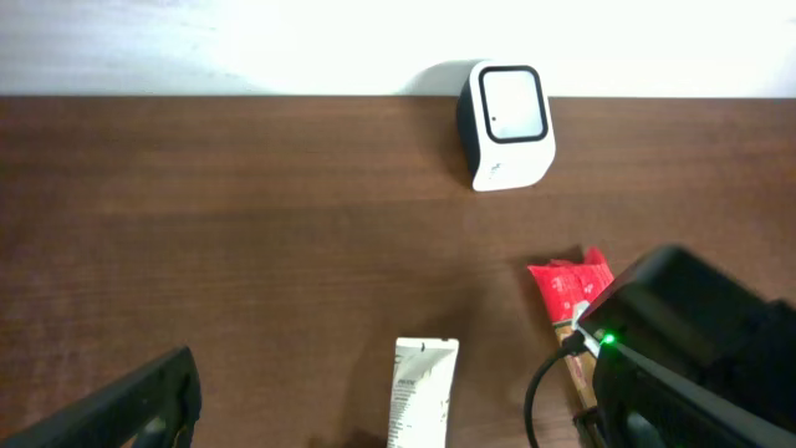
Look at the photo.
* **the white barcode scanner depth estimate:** 44.1 cm.
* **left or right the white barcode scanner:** Right.
